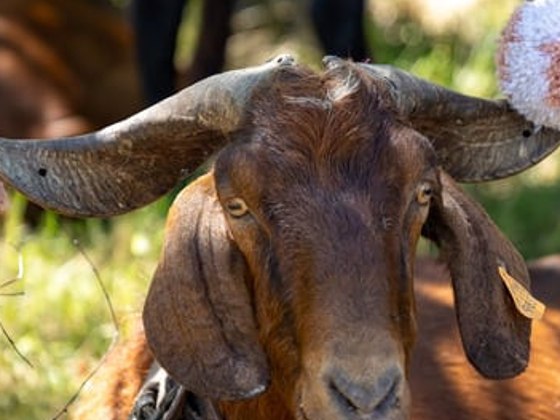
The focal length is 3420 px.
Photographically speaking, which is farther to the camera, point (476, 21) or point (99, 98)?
point (476, 21)

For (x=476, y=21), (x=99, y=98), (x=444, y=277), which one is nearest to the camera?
(x=444, y=277)

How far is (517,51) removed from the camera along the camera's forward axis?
19.5ft

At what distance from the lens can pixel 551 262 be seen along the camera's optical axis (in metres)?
8.59

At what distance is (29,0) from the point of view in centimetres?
1455

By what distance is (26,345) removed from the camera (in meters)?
10.0

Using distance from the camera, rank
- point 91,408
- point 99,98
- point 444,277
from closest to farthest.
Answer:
point 91,408 < point 444,277 < point 99,98

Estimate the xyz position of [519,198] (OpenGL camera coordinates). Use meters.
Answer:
(0.88, 0.04, -12.50)

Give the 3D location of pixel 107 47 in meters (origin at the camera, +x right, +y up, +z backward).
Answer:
(-0.74, 0.70, -14.70)

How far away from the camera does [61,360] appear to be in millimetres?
9880

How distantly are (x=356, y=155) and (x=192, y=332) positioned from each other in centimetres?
37

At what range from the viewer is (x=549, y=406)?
24.1ft

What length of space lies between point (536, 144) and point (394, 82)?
53 cm

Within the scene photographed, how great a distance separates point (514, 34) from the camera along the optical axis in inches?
235

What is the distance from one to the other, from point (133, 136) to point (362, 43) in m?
7.58

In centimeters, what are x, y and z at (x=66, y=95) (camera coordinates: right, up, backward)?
(-85, 46, -1368)

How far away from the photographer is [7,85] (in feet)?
44.2

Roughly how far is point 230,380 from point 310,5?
306 inches

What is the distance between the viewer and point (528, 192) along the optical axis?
496 inches

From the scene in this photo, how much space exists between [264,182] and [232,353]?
0.28m

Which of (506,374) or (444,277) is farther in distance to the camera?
(444,277)

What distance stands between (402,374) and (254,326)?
37 centimetres
